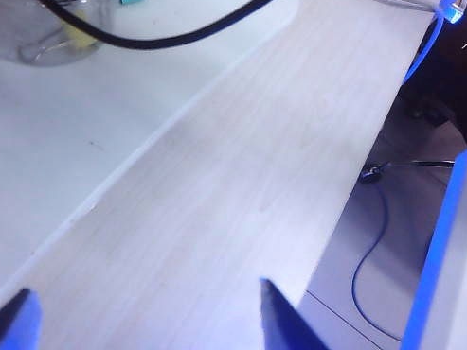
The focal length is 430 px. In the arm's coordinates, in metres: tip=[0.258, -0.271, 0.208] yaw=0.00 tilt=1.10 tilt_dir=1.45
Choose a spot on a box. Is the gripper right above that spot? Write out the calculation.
Box: at (12, 9)
Going straight down, the gripper lands: below the picture
Offset right in the picture: about -0.074 m
Offset up in the picture: about 0.168 m
Picture right, in the arm's axes = (cos(yaw), sin(yaw)) = (cos(0.00), sin(0.00)) = (1.000, 0.000)
Picture up, in the arm's axes = (-sin(yaw), cos(yaw)) = (0.000, 1.000)
Move = offset right * picture right + offset up * picture up = -0.074 * (1.000, 0.000) + 0.168 * (0.000, 1.000) = (-0.074, 0.168) m
Goal = tip + move = (0.258, -0.271) + (-0.074, 0.168) = (0.184, -0.103) m
Length of the move = sqrt((-0.074)^2 + 0.168^2) = 0.184 m
Lined up (within 0.02 m)? 0.184 >= 0.02, so no
